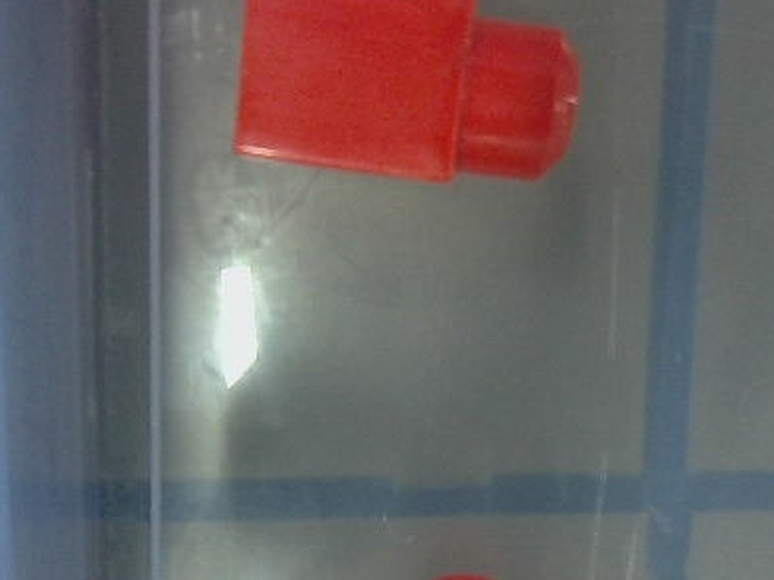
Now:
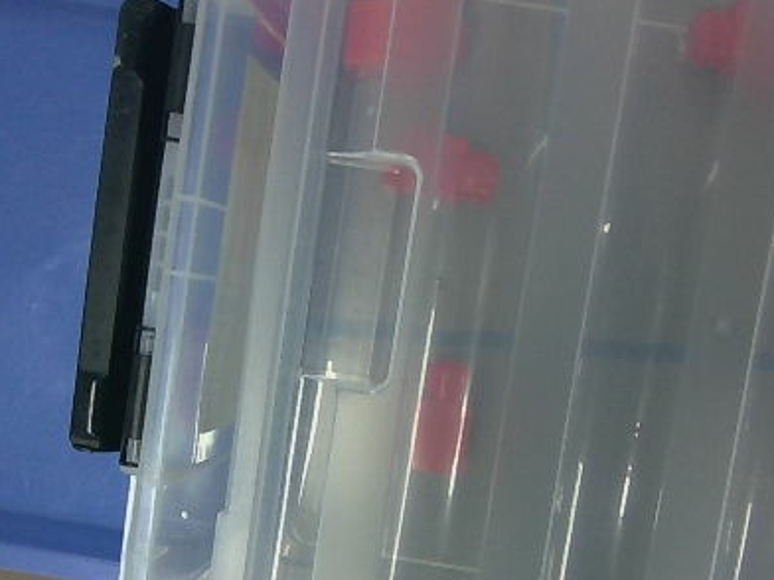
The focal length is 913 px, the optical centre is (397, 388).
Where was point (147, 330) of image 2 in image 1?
out of view
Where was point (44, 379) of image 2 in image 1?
out of view
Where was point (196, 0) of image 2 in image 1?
out of view
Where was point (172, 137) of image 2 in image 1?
out of view
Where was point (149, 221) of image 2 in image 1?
out of view
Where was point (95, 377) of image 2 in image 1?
out of view
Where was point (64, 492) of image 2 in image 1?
out of view
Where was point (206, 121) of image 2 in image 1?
out of view
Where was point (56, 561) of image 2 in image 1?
out of view
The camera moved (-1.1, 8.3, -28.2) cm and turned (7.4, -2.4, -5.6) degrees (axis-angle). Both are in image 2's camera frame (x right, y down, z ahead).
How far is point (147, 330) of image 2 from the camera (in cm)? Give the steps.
In image 1: out of view, so can't triangulate
Depth ≈ 34.1 cm
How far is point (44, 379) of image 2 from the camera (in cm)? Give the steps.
In image 1: out of view, so can't triangulate
Depth ≈ 50.8 cm
